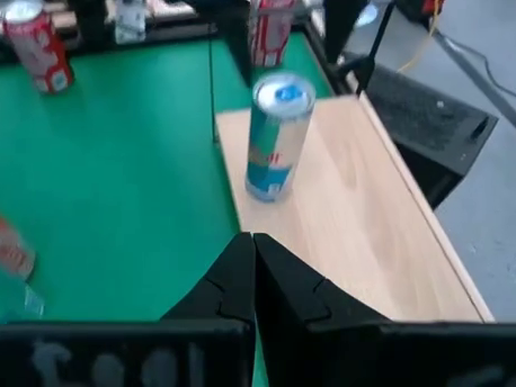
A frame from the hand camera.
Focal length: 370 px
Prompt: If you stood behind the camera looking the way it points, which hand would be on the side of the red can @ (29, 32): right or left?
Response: Left.

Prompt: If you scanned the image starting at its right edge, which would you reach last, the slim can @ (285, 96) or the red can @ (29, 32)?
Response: The red can.

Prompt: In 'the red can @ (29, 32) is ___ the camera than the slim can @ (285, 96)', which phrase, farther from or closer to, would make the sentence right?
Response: Farther from.

